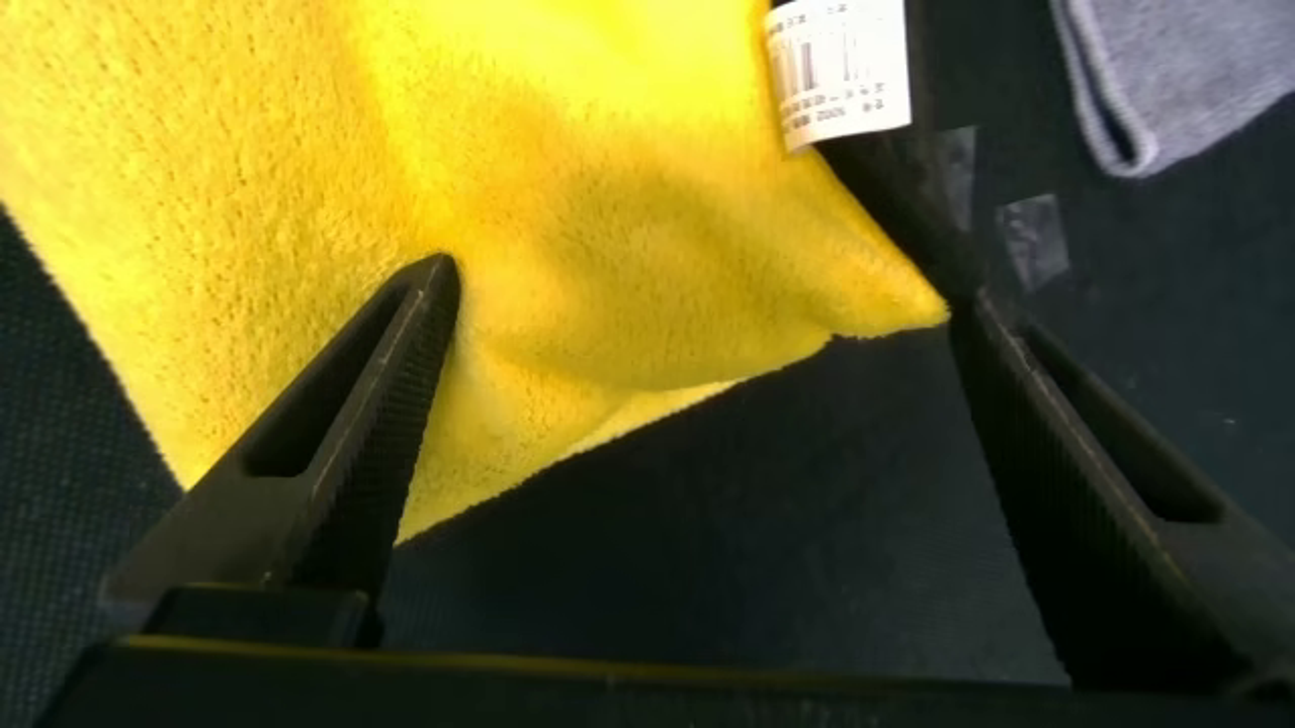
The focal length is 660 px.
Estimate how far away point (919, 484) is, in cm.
18.7
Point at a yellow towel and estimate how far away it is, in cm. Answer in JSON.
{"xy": [506, 183], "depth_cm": 11.6}
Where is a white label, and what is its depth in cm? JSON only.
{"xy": [840, 71], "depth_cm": 10.3}
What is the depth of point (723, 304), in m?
0.123
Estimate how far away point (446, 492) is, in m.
0.125
